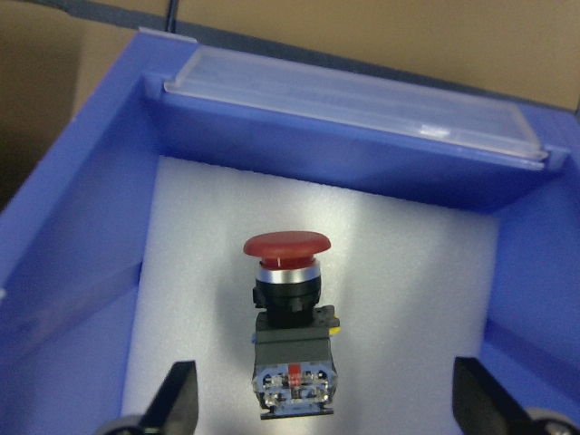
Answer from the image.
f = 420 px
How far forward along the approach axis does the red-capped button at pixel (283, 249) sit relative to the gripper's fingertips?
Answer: 2.1cm
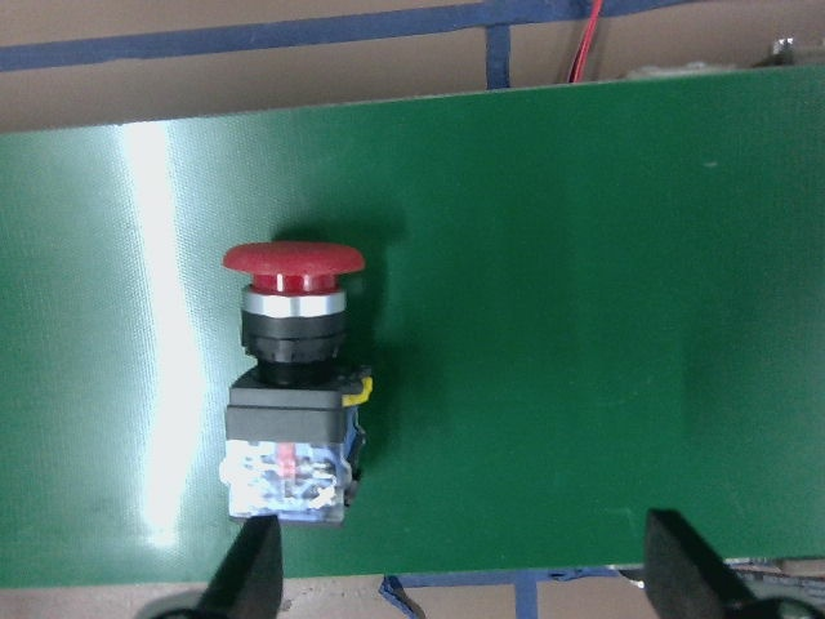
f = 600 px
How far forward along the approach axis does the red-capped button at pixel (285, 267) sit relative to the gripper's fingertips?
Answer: 0.8cm
